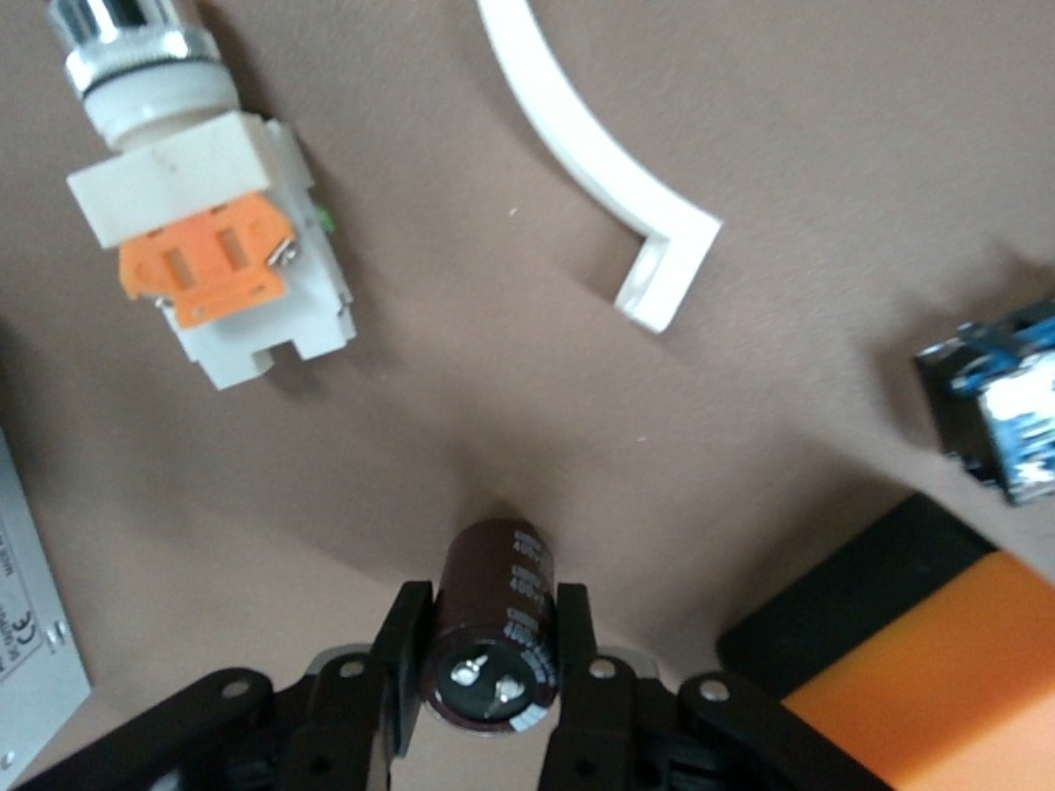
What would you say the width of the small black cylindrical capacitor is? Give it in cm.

~2.6 centimeters.

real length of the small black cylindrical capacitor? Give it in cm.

~5.2 centimeters.

